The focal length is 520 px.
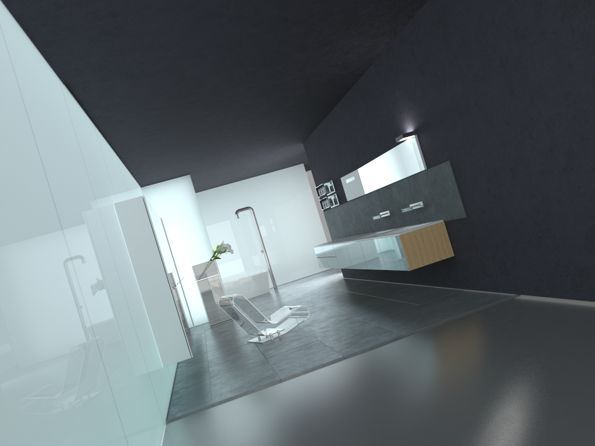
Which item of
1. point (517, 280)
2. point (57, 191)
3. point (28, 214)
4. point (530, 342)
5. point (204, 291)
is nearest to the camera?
point (28, 214)

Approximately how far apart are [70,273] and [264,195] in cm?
1420

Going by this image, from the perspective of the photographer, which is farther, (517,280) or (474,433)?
(517,280)

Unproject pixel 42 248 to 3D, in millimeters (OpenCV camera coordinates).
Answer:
(-1449, 83, 2930)

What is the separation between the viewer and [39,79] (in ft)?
14.2

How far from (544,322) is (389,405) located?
1.96 meters

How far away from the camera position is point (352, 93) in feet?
31.2

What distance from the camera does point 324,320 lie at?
8565 millimetres

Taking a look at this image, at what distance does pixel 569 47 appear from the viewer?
4.50 m

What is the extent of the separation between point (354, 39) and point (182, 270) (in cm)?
756

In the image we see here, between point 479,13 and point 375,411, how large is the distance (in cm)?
423

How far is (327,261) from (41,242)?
30.4 ft

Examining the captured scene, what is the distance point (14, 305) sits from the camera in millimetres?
2248

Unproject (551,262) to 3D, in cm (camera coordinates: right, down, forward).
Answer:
(274, 30, 555)

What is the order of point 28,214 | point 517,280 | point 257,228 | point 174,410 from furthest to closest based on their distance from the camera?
point 257,228, point 517,280, point 174,410, point 28,214

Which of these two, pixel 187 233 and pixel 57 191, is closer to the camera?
pixel 57 191

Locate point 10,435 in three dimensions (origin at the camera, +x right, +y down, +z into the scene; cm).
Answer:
(-103, 72, 184)

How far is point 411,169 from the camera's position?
8043 millimetres

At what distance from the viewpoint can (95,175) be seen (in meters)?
5.80

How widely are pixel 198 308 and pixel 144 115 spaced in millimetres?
6727

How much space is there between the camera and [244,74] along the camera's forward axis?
22.9ft

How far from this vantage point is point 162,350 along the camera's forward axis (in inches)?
263

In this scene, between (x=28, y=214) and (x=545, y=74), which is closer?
(x=28, y=214)
